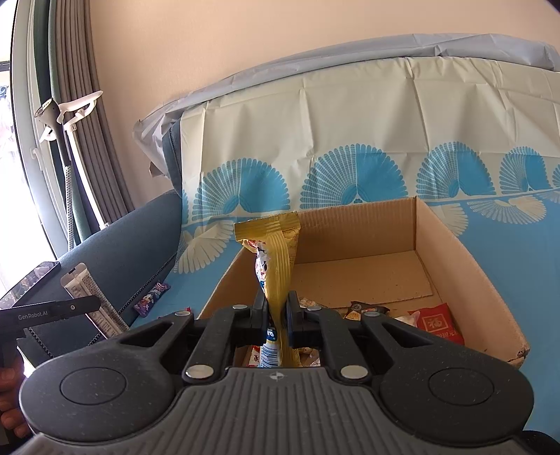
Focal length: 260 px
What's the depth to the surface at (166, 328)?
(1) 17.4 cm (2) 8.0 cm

2

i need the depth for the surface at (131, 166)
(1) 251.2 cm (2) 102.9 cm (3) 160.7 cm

2

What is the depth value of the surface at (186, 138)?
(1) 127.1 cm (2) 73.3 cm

2

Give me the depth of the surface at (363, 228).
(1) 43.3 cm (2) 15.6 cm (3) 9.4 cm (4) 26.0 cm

1

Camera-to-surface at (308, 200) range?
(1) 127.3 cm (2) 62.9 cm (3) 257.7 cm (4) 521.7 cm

2

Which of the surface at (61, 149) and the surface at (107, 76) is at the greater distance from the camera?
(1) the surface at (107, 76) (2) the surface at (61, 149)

1

